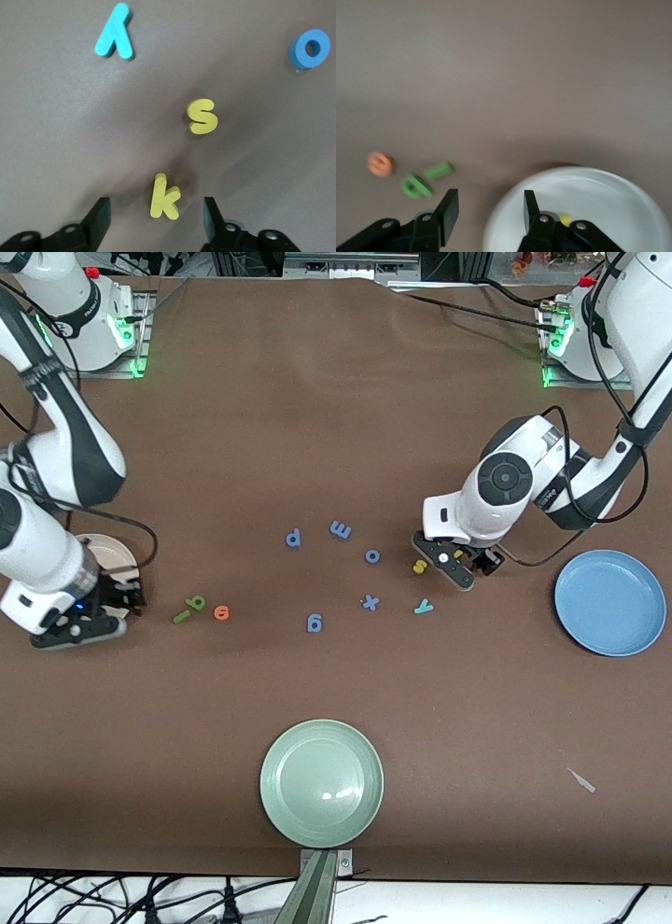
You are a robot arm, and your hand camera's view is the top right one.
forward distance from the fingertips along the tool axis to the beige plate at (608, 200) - 62mm
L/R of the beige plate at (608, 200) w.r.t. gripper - right
